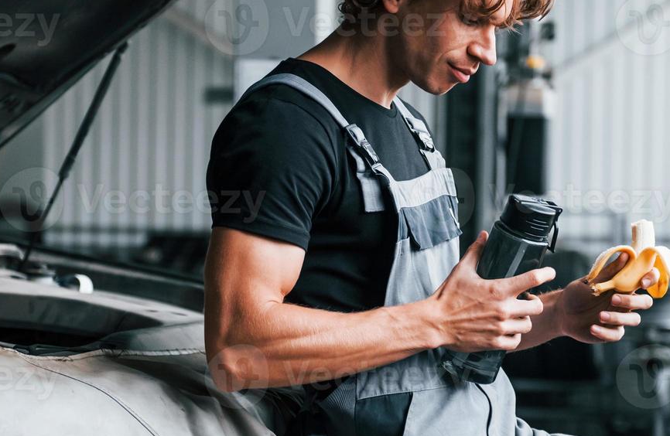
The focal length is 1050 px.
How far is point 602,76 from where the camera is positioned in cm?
956

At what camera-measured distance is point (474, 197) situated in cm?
524

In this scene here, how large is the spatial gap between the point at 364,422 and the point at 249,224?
1.03 ft

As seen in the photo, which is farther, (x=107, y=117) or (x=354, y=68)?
(x=107, y=117)

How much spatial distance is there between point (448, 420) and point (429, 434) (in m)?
0.04

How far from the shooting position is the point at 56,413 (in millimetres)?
1255

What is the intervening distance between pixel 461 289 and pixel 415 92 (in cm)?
765

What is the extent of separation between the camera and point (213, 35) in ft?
33.1

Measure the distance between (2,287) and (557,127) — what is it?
8.16 m

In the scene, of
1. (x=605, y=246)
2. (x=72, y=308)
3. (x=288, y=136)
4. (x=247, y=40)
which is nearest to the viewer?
(x=288, y=136)

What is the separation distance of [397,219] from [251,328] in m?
0.27

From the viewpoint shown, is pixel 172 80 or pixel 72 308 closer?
pixel 72 308

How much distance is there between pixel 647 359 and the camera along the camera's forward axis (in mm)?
5366

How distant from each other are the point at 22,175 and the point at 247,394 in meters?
9.52

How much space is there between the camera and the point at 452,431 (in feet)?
4.55

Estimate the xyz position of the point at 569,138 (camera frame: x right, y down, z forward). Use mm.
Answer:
(2142, -724, 9620)

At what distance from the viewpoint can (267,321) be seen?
125 cm

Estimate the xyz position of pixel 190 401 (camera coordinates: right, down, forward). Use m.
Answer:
(-0.20, 0.25, 1.41)

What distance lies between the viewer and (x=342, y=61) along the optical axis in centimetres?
148

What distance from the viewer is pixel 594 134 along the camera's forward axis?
9.58m

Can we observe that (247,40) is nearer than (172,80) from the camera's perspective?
Yes

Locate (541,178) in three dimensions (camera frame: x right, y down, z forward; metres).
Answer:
(1.32, -0.25, 6.73)

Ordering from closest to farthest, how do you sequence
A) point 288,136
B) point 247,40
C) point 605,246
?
point 288,136 < point 247,40 < point 605,246
